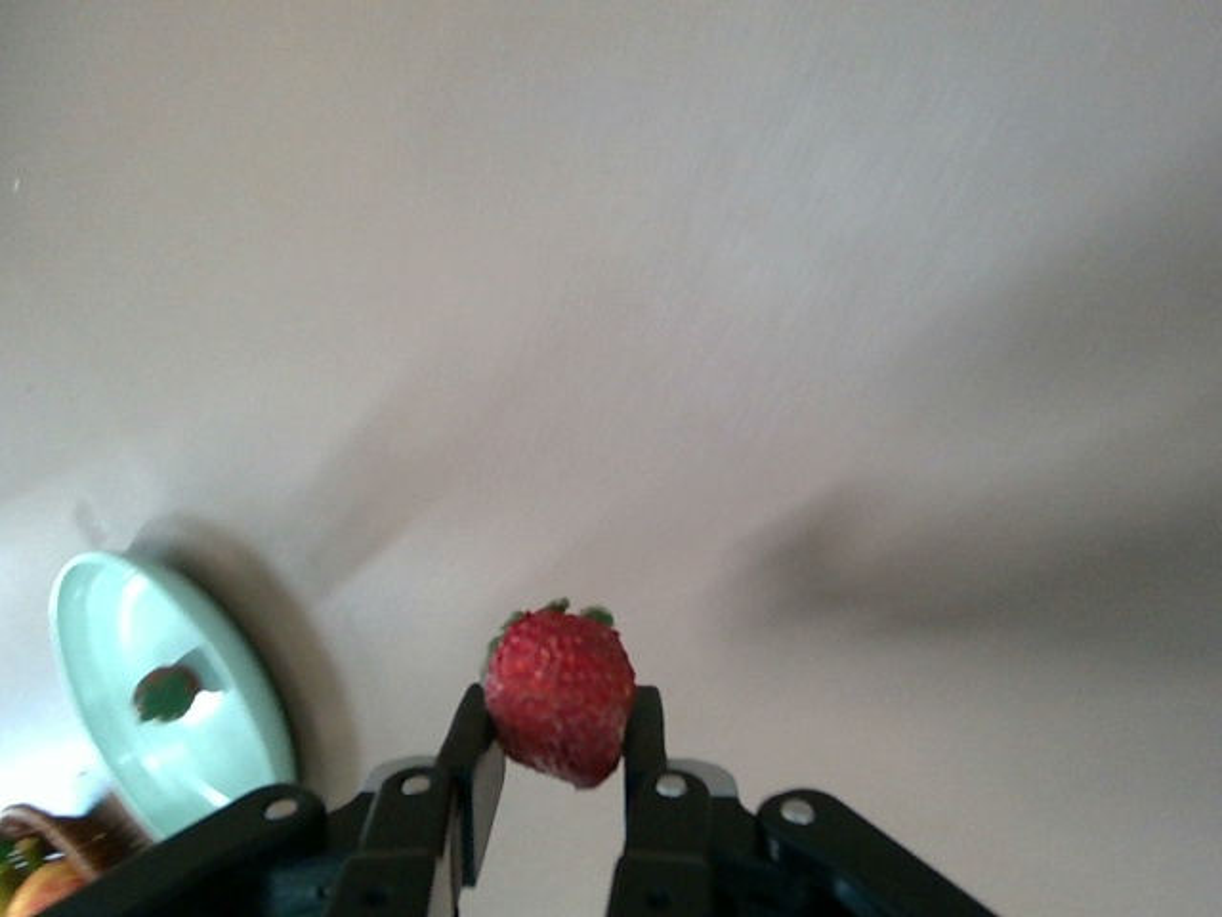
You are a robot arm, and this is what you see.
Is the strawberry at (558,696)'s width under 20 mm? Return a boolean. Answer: False
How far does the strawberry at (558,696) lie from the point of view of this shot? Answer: 13.5 cm.
